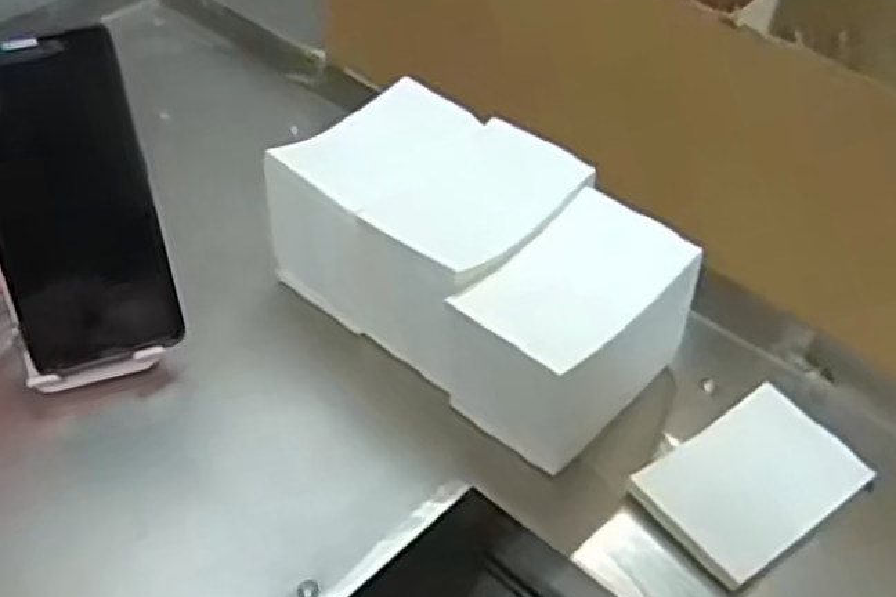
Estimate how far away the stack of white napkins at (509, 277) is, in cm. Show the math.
Edge pixels: (271, 149), (627, 409)
True size ≈ 22.3 cm
Size in pixels = √((627 - 271)² + (409 - 149)²) = 441 px
Focal length ≈ 990 px
Distance from the camera = focal length × true size / size in pixels = 990 × 22.3 / 441 = 50.1 cm
